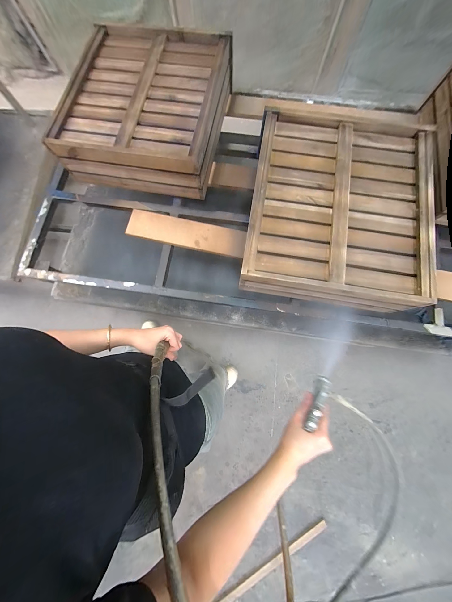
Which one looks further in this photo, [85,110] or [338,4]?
[338,4]

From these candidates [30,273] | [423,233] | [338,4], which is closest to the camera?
[423,233]

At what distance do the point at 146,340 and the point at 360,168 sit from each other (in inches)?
32.01

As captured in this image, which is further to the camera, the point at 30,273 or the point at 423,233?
the point at 30,273

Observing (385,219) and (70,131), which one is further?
(70,131)

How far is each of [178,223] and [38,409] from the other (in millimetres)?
714

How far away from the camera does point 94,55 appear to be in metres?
0.822

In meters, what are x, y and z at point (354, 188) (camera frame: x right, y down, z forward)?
(0.399, -0.350, 0.648)

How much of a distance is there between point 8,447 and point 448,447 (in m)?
1.934

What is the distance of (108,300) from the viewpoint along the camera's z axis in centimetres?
98.9

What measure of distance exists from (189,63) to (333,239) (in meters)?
0.881

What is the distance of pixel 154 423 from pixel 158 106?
100.3cm

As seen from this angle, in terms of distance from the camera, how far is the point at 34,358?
21.4cm

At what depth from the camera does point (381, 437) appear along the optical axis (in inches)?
46.36

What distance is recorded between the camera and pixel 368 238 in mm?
614

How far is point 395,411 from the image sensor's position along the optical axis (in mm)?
1280

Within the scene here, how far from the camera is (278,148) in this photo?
68.3cm

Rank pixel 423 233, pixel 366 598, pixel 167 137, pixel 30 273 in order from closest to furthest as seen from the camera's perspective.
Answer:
pixel 423 233
pixel 167 137
pixel 30 273
pixel 366 598

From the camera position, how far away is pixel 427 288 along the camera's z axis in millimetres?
560

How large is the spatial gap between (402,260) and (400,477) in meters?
1.190

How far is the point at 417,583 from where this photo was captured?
1.020 meters

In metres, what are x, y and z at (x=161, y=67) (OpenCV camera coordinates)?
(-0.241, -0.872, 0.775)

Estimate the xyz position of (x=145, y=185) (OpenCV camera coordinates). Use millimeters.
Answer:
(-309, -446, 799)
